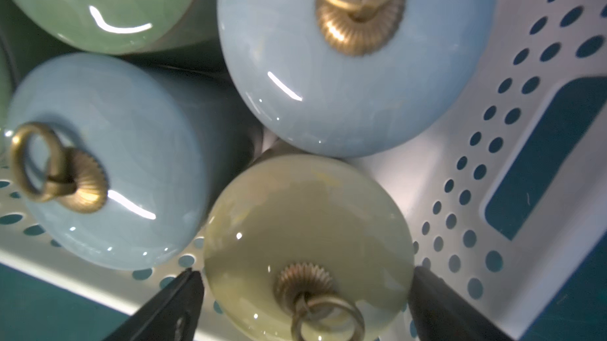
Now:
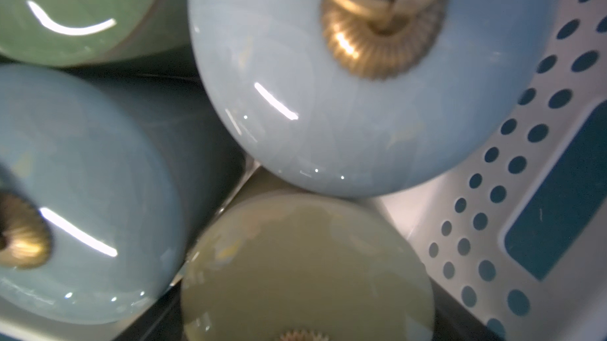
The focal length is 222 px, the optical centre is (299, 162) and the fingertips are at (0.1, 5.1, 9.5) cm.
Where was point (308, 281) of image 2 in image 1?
[310, 224]
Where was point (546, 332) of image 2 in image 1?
[515, 282]
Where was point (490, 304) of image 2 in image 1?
[471, 266]
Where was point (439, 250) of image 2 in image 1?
[430, 228]
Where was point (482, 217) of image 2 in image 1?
[466, 193]
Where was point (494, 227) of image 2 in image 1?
[476, 200]
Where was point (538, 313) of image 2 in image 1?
[508, 267]
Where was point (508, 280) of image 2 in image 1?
[486, 244]
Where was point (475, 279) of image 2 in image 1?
[460, 248]
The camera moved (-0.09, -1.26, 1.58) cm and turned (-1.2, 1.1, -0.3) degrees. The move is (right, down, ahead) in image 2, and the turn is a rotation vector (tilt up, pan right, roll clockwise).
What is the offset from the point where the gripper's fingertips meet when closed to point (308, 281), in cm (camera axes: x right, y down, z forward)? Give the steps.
In image 1: (310, 224)
Lens distortion: small
Corrected for the turn = (310, 224) rotated by (1.2, -1.1, 0.3) degrees = (305, 219)
Disparity in y = 219 - 281 = -62 px
Pixels from centre = 219 - 162 = 57 px
Depth = (focal length · move down - pixels from centre · move ahead) / disparity = (222 · (-1.26) - 57 · 1.58) / (-62) = (-279.72 - 90.06) / (-62) = -369.78 / (-62) = 6.0 cm
Right of the camera ≈ 0.2 cm
Down from the camera ≈ 3.0 cm
From the fingertips = (right, down, depth) - fingertips = (0.2, 3.0, 6.0) - (0.1, 5.1, 9.5) = (0.1, -2.1, -3.5) cm
If I closed now, would that point be between the fingertips? no
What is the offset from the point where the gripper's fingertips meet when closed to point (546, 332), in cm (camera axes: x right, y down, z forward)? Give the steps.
In image 1: (515, 282)
Lens distortion: small
Corrected for the turn = (515, 282) rotated by (1.2, -1.1, 0.3) degrees = (504, 275)
Disparity in y = 275 - 332 = -57 px
Pixels from centre = 275 - 162 = 113 px
Depth = (focal length · move down - pixels from centre · move ahead) / disparity = (222 · (-1.26) - 113 · 1.58) / (-57) = (-279.72 - 178.54) / (-57) = -458.26 / (-57) = 8.0 cm
Right of the camera ≈ 8.9 cm
Down from the camera ≈ 5.8 cm
From the fingertips = (right, down, depth) - fingertips = (8.9, 5.8, 8.0) - (0.1, 5.1, 9.5) = (8.8, 0.7, -1.5) cm
If I closed now, would that point be between the fingertips? no
